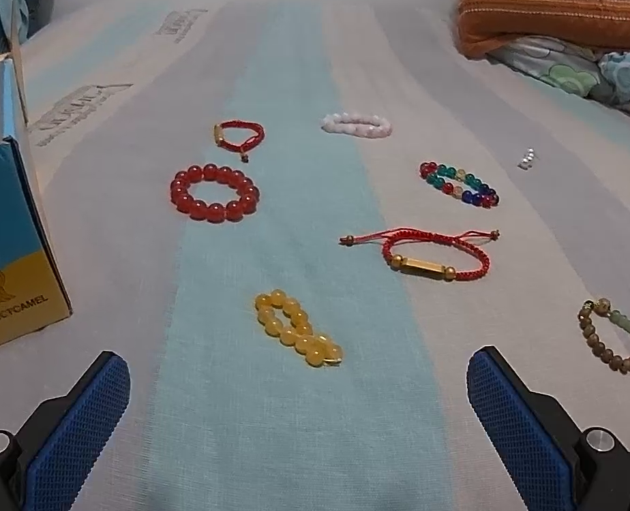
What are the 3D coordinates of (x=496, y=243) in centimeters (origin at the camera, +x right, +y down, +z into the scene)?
(14.1, -0.9, 30.5)

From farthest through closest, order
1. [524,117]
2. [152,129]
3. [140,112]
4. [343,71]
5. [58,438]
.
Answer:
[343,71]
[524,117]
[140,112]
[152,129]
[58,438]

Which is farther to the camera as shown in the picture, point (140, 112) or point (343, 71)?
point (343, 71)

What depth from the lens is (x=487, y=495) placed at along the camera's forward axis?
16.3cm

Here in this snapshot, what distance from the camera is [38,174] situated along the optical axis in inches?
13.56

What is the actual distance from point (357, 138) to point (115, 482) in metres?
0.39

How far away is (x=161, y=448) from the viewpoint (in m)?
0.17

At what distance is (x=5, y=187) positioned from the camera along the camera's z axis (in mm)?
157

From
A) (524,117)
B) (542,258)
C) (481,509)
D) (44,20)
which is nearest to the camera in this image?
(481,509)

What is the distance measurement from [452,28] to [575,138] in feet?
2.30

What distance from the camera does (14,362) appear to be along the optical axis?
19.2 cm

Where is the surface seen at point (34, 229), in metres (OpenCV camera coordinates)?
(-0.143, -0.012, 0.180)

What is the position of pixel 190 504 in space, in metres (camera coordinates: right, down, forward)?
(-0.053, 0.110, 0.155)

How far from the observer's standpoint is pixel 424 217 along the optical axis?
0.32 m

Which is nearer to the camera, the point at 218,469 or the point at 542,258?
the point at 218,469

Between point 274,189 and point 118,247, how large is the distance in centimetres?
13.4

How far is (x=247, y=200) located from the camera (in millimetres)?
314

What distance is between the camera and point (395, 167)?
0.39m

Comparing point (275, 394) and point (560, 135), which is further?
point (560, 135)

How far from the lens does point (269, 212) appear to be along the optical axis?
0.32 metres

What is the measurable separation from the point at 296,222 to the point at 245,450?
175 millimetres

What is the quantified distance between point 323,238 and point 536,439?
9.23 inches

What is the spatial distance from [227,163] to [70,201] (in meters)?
0.15
